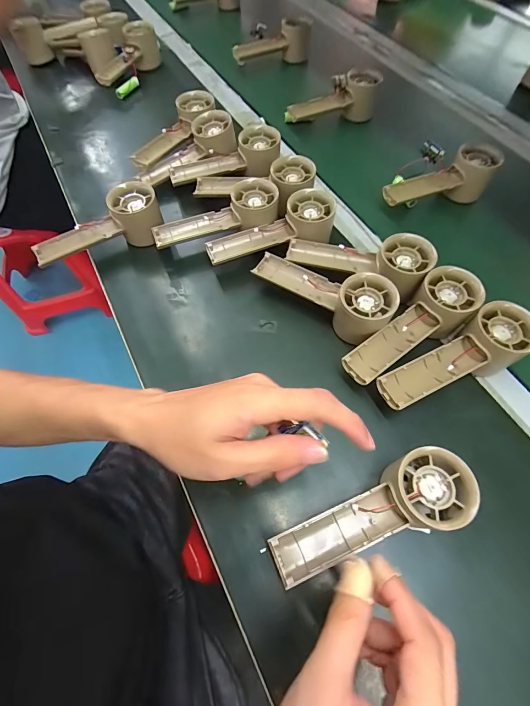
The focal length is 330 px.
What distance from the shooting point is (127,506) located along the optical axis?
1.471 ft

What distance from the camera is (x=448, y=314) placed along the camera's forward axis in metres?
0.321

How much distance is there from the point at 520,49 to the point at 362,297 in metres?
1.113

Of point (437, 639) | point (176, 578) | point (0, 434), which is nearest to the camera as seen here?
point (437, 639)

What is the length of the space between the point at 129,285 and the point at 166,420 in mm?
265

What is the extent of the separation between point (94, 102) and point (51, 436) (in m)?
0.648

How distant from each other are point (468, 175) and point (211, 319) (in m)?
0.393

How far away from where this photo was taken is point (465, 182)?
44.4 cm

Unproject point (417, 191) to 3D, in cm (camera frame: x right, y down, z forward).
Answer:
(20.5, -21.8, 44.4)

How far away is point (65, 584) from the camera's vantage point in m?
0.275

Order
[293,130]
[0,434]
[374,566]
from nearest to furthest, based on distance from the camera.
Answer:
1. [374,566]
2. [0,434]
3. [293,130]

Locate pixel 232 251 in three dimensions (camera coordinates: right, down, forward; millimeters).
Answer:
(-39, -122, 394)

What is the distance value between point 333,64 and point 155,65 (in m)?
0.366

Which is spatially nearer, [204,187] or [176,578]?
[176,578]

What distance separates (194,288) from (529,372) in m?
0.386

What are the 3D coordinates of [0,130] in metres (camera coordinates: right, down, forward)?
(-0.603, -0.509, 0.752)

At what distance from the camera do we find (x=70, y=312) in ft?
4.008

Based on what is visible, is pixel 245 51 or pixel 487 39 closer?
pixel 245 51

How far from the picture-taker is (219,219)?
1.355ft

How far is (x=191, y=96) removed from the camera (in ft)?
1.661

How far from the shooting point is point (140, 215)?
0.399m

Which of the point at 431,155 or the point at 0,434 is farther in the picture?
the point at 431,155

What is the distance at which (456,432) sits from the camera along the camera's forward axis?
328mm
